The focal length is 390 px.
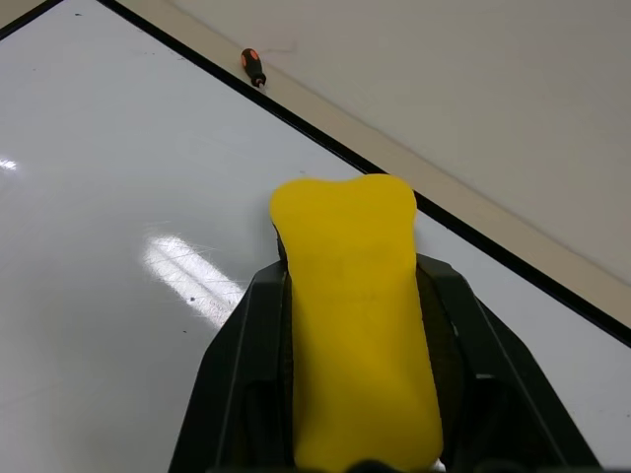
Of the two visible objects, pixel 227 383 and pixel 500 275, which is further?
pixel 500 275

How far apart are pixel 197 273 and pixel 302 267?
1.93 inches

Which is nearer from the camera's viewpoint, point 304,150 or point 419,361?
point 419,361

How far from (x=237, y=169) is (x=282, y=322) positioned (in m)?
0.07

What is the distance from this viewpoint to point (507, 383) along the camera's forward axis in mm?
61

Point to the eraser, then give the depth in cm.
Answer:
(355, 325), 8.2 cm

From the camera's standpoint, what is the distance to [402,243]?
0.09 m

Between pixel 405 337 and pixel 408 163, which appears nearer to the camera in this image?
pixel 405 337

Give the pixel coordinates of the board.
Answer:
[119,196]

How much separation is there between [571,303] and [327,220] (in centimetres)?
8.1

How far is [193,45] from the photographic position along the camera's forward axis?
0.15 meters

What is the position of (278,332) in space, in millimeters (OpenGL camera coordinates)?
(-6, -17, -68)

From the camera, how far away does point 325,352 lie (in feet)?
0.26

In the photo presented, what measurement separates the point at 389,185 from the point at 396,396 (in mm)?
52

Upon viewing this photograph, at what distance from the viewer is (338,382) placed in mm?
77

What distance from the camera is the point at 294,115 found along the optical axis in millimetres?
142

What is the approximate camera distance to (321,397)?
0.08 metres

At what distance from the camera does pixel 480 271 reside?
11.4cm

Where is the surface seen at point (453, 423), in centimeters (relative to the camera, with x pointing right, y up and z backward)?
(2.4, -3.2, -6.6)
